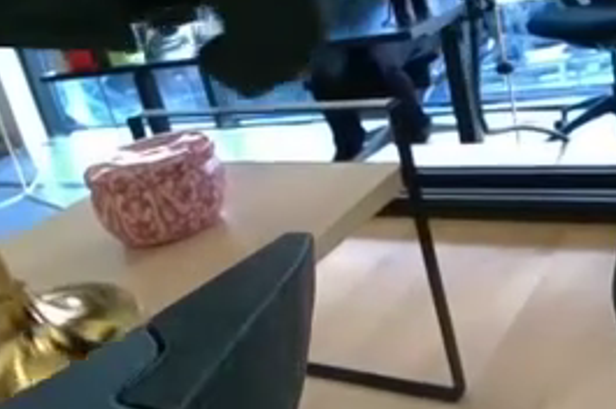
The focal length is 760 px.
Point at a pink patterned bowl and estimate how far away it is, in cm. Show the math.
Pixel: (156, 187)
Edges: (95, 211), (221, 169)
Span in pixels = sqrt((221 - 95)^2 + (211 - 169)^2) = 133 px
True span: about 6.1 cm
Depth = focal length * true span / span in pixels = 760 * 6.1 / 133 = 34.9 cm
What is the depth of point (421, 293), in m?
0.562
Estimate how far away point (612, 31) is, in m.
2.868
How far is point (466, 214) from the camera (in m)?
0.671
